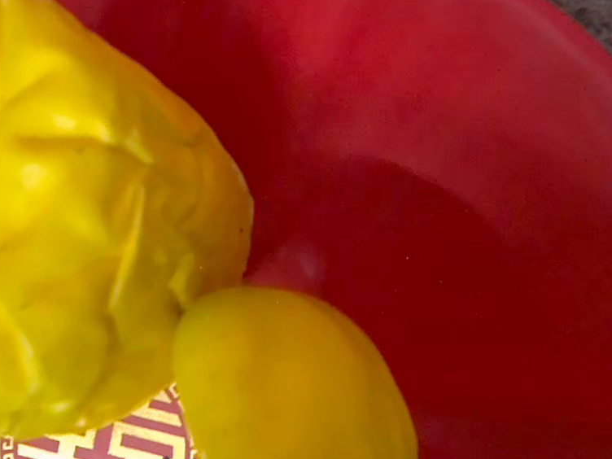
For the log: distance between the red scalloped fruit bowl at column 504, row 225 and the bumpy round yellow fruit at column 13, row 210?
A: 42 mm B: 21 mm C: 82 mm

C

Estimate depth: the red scalloped fruit bowl at column 504, row 225.
A: 54 mm B: 104 mm

B

Distance of point column 607, row 219 relative to the long yellow fruit at column 291, row 438?
A: 61 mm B: 37 mm C: 100 mm

A

Of the two, point column 320, row 276 and point column 6, row 279, which one is farther back?
A: point column 320, row 276 B: point column 6, row 279

A

Work out how far the long yellow fruit at column 291, row 438 is from the camera's viewpoint.
A: 378 mm B: 172 mm C: 79 mm

C

Can you tell how far the bumpy round yellow fruit at column 13, row 210 is from the camera?
A: 212 mm B: 123 mm C: 71 mm D: 41 mm

C

Give an estimate of the distance between point column 201, row 172 and point column 426, row 212.
A: 30 mm B: 49 mm

B

